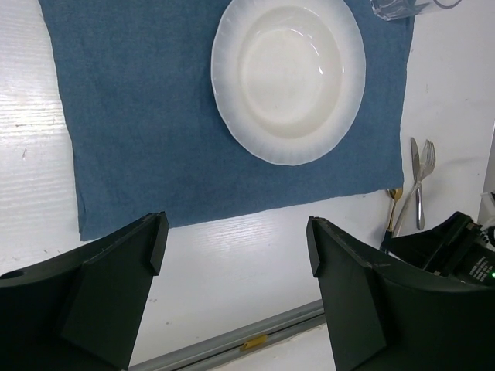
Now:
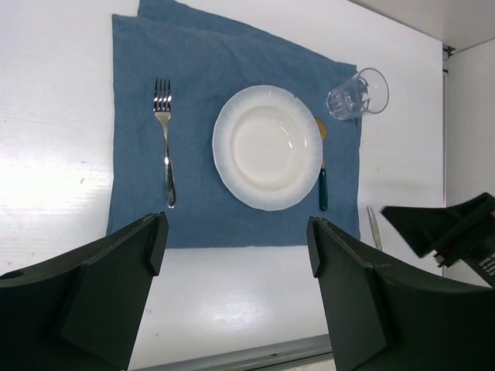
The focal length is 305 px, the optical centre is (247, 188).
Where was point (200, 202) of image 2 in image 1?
[202, 162]
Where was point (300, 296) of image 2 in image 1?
hidden
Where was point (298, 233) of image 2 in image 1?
[330, 185]
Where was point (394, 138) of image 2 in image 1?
[452, 41]
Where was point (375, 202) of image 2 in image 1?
[420, 133]
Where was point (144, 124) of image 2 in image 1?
[101, 55]
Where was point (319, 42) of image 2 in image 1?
out of view
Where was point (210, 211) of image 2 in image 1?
[217, 172]
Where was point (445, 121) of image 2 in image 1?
out of view
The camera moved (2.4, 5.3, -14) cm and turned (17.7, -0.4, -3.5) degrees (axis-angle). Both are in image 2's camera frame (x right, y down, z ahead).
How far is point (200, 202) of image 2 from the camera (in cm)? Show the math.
In image 1: (202, 162)
Lens distortion: small
Without the rotation = (202, 162) rotated by (-17.7, 0.4, 3.5) degrees = (202, 255)
Parallax in y = 255 - 202 = 53 px
Pixels from centre = 255 - 188 = 67 px
Depth = (focal length * move down - pixels from centre * move ahead) / parallax = (305 * 5.3 - 67 * (-14)) / 53 = (1616.5 - (-938)) / 53 = 2554.5 / 53 = 48.2 cm
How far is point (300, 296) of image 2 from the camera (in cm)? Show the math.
In image 1: hidden, so can't triangulate
Estimated depth ~ 57.0 cm
